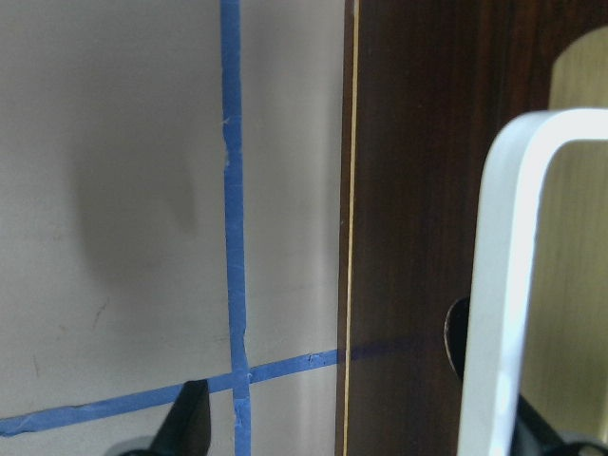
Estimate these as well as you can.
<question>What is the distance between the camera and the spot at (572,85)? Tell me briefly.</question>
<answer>12.1 cm or so.</answer>
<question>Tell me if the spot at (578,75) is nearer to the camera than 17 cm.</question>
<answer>yes</answer>
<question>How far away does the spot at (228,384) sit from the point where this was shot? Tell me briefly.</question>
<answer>Around 25.6 cm.</answer>
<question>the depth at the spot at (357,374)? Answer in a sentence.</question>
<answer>The depth is 25.8 cm.</answer>
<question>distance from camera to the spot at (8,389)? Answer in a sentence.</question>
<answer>I'd estimate 21.1 cm.</answer>
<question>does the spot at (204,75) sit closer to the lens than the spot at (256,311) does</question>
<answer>yes</answer>
